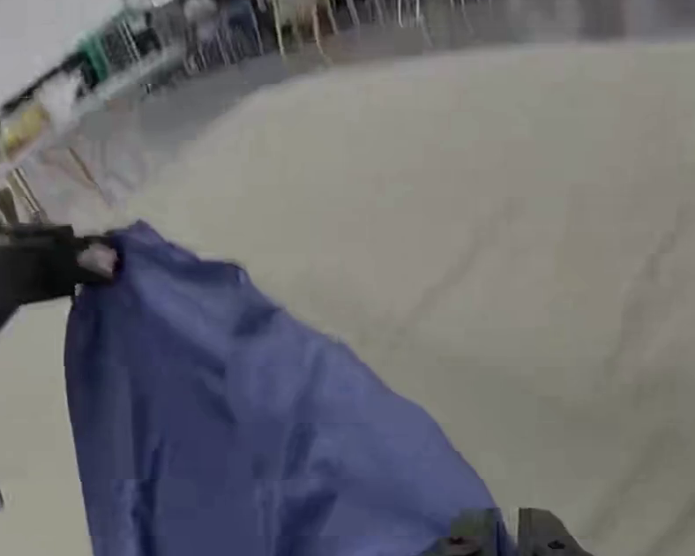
Q1. Is the spot at <689, 548> farther from the camera than the spot at <526, 32>, or is it the other way around?
A1. That would be the spot at <526, 32>.

Q2. Tell me the depth offset from the spot at <245, 247> to the spot at <641, 8>.
A2. My estimate is 7.9 feet.

Q3. Quick one: depth of the spot at <229, 143>?
A3. Roughly 3.9 feet.

Q4. Compared with the spot at <191, 73>, is the spot at <332, 137> closer to the camera?
A4. Yes

Q5. Can you estimate how far the spot at <191, 73> is from the spot at <245, 247>?
A5. roughly 23.0 feet

Q6. Give an estimate of the distance between the spot at <526, 32> and the spot at <641, 8>.
A6. approx 3.5 feet

Q7. Measure how far the spot at <332, 137> and the spot at <229, 143> are from each other.
A7. Roughly 1.2 feet in a straight line.

